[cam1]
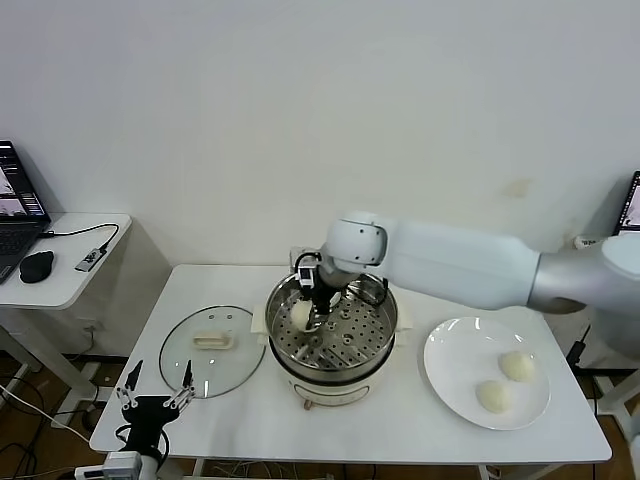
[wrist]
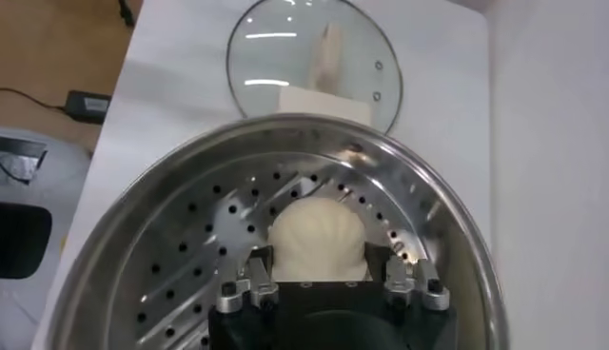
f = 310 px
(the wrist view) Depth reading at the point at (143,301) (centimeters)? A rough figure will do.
roughly 24 cm
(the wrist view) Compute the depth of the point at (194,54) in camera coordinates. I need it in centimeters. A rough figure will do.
roughly 45 cm
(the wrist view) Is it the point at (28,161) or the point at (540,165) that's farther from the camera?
the point at (28,161)
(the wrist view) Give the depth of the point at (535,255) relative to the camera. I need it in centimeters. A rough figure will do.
roughly 45 cm
